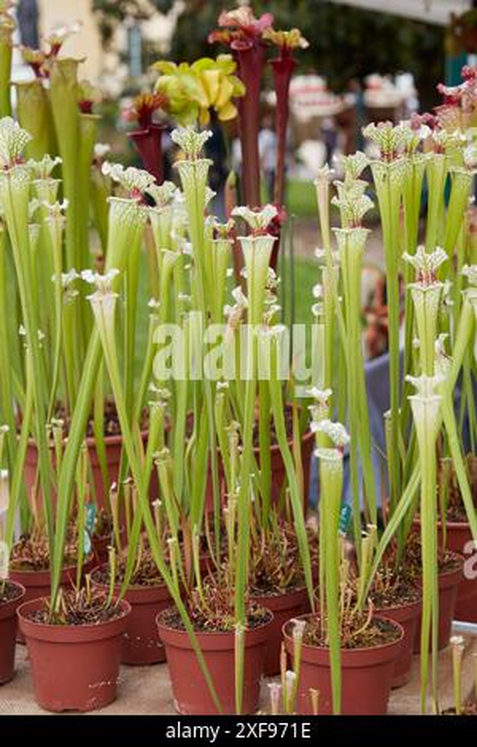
**Question:** The potted plant at [344, 620] width? (in meters) Leave out the unit.
**Answer:** 0.10

**Question:** The length of the pot rim at [347, 650] is what? (in meters) Leave out the unit.
**Answer:** 0.11

**Question:** Check the length of the terracotta colored pot at [94, 466]. (in meters) Leave out the unit.
**Answer:** 0.16

